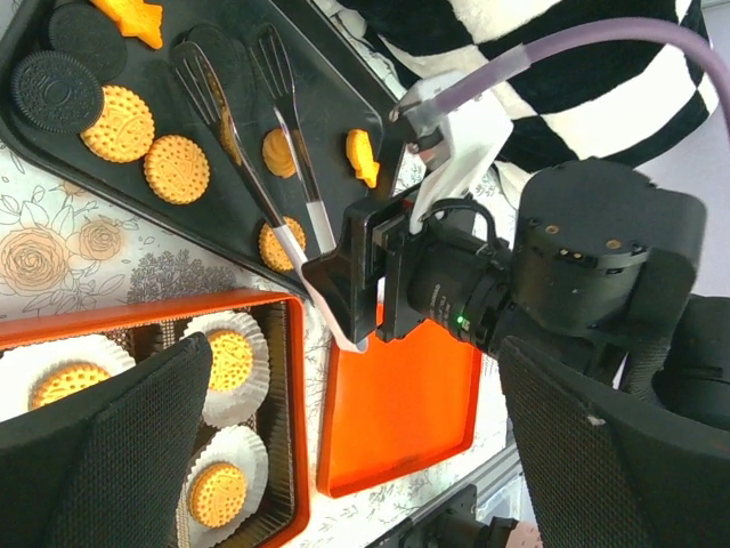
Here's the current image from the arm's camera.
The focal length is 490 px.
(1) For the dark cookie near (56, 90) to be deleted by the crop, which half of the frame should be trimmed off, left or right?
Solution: left
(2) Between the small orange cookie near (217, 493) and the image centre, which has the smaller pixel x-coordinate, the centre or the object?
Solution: the object
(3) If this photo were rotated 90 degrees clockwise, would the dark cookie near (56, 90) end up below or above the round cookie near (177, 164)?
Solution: above
